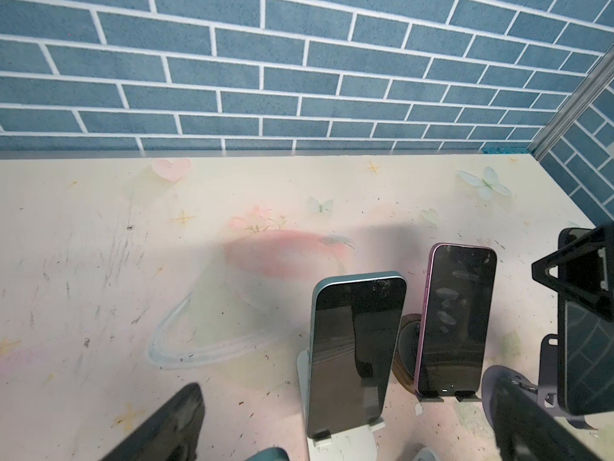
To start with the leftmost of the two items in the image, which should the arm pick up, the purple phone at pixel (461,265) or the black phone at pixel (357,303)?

the black phone

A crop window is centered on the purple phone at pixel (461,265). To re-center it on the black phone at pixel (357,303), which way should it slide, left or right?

left

